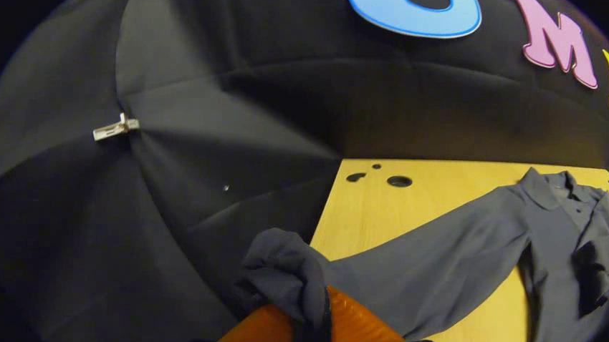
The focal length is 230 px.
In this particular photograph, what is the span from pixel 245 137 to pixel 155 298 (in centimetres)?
45.6

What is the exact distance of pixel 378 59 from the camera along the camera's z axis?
37.9 cm

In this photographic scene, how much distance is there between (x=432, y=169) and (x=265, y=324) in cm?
49.5

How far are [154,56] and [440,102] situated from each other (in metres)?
0.613

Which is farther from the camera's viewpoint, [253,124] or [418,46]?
[253,124]

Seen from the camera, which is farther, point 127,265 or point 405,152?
point 405,152

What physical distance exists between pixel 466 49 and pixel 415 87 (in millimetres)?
156

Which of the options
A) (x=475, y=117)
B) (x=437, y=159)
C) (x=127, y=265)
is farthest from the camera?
(x=437, y=159)

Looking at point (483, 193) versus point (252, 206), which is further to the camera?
point (252, 206)

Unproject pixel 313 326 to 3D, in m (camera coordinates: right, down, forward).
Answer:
(0.003, 0.077, 0.079)

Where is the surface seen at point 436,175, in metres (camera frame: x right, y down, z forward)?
(0.283, 0.006, 0.435)

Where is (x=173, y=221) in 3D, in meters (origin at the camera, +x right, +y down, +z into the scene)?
(-0.280, 0.115, 0.418)

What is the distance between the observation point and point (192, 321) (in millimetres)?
387

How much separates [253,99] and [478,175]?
0.534 meters

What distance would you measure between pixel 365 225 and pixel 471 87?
0.391m

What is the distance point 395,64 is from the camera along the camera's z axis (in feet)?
1.233

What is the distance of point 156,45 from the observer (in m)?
0.348

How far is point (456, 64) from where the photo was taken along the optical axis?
1.103 ft

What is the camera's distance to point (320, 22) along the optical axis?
0.352 meters

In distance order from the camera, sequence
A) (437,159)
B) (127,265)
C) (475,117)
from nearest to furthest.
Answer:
(127,265), (475,117), (437,159)

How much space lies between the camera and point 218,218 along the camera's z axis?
0.473m

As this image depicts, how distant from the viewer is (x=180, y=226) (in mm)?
427

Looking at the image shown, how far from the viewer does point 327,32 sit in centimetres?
36.3
